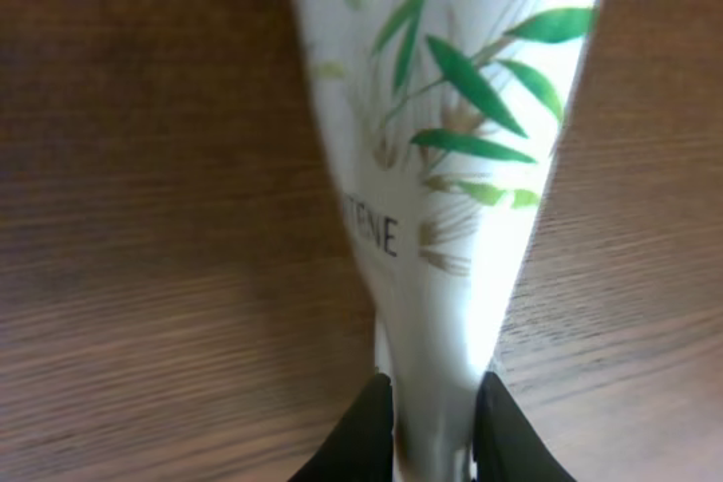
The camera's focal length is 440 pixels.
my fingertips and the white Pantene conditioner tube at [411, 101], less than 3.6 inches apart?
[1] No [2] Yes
[2]
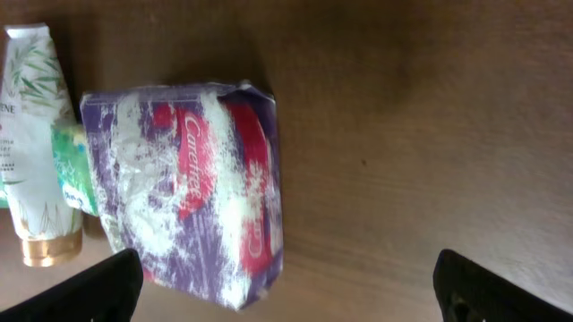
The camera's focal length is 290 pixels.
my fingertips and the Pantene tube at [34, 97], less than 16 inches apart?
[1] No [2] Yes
[2]
